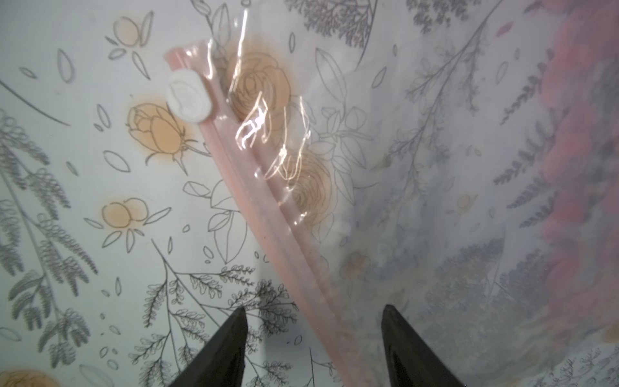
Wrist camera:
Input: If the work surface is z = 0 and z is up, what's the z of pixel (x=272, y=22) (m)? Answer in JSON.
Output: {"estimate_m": 0.000}
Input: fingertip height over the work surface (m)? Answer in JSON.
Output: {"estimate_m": 0.023}
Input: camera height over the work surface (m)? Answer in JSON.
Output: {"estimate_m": 0.096}
